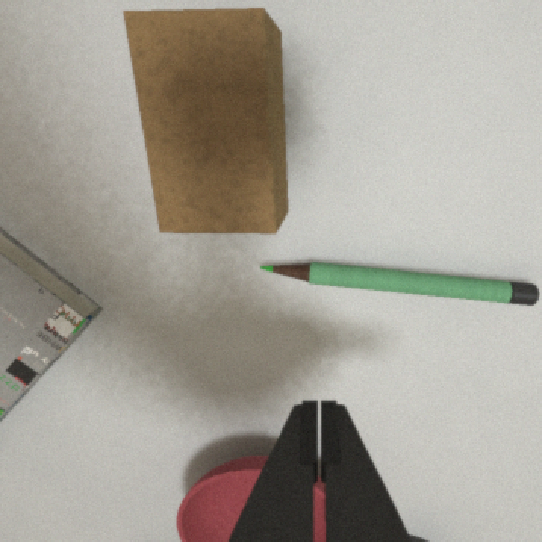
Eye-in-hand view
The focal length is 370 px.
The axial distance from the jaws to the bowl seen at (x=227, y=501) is 6.1cm.
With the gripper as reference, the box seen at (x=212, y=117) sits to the left.
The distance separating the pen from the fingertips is 7.2cm.
